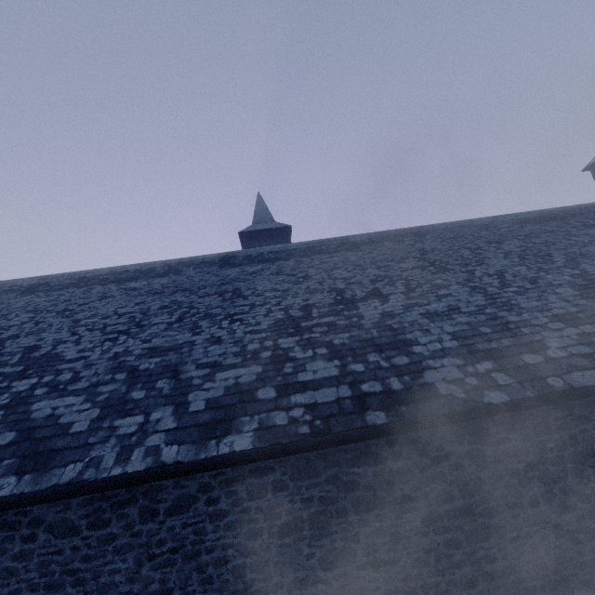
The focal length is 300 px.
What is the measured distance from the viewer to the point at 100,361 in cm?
677

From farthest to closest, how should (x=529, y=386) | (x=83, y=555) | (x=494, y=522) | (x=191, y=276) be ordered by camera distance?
(x=191, y=276)
(x=529, y=386)
(x=494, y=522)
(x=83, y=555)

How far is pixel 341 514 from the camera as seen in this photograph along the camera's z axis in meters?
4.46

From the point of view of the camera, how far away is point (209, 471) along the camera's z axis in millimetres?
4531

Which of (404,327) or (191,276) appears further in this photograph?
(191,276)

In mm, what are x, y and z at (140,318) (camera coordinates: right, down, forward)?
(-4447, 594, 8445)

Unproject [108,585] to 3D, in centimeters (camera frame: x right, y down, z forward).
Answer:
(-261, 397, 411)

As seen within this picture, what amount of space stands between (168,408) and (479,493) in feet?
17.3

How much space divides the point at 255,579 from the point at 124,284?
9892 mm

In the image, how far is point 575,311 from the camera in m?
6.74

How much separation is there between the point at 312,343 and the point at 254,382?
159 centimetres

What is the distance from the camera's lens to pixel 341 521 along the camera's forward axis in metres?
4.43

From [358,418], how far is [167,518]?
317 cm

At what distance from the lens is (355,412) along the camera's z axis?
16.1 ft

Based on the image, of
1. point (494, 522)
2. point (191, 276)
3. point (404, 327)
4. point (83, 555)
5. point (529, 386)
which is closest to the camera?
point (83, 555)

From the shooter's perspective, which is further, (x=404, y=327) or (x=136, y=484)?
(x=404, y=327)

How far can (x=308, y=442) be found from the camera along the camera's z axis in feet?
14.8

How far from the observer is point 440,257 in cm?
1016

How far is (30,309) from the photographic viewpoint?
9.55 m

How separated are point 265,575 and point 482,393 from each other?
4329 mm

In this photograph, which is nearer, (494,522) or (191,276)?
(494,522)

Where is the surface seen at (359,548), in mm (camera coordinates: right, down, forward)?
(906, 3671, 4359)

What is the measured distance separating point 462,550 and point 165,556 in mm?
4335
